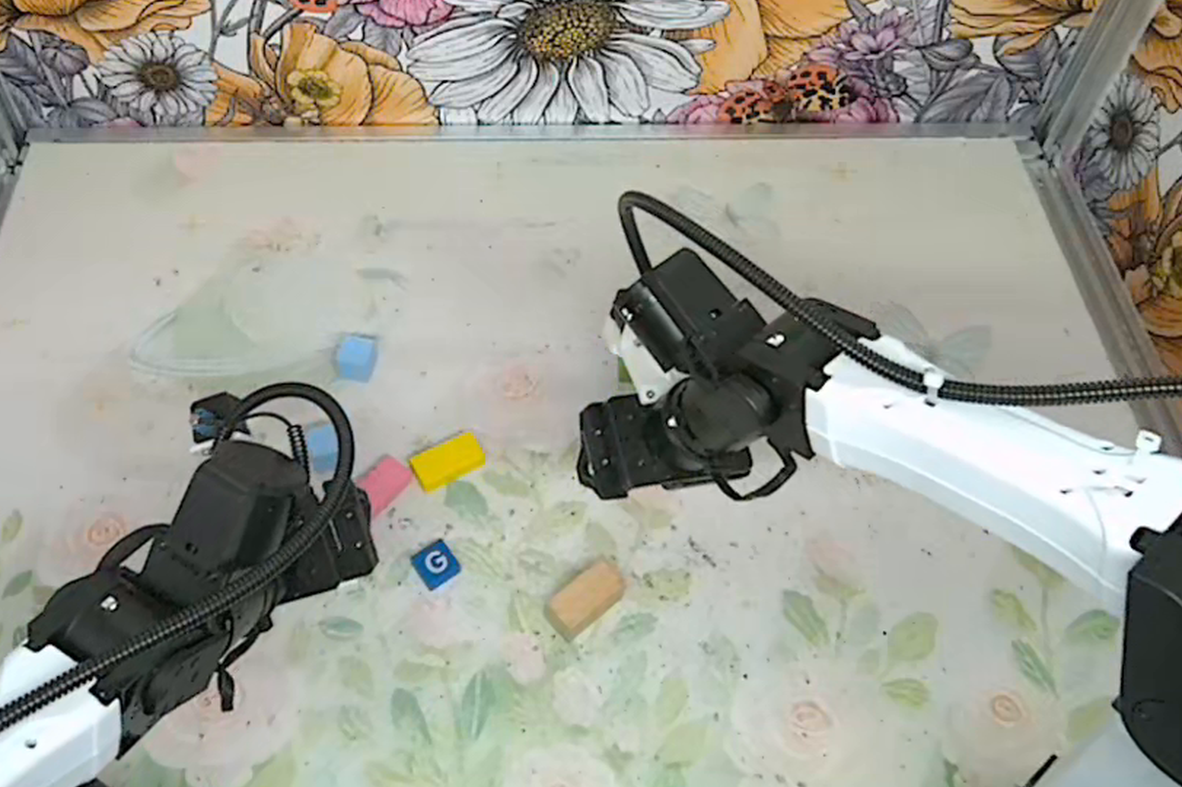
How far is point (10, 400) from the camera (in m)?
1.027
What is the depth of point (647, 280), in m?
0.697
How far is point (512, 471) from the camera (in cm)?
97.7
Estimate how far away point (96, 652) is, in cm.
56.4
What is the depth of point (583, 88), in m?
1.236
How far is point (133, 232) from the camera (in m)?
1.155
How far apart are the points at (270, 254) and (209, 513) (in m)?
0.529
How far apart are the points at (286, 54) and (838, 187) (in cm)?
61.7
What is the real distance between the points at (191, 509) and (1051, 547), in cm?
44.5
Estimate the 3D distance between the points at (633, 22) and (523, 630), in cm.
62.2
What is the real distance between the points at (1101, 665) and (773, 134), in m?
0.640
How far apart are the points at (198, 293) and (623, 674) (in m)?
0.544
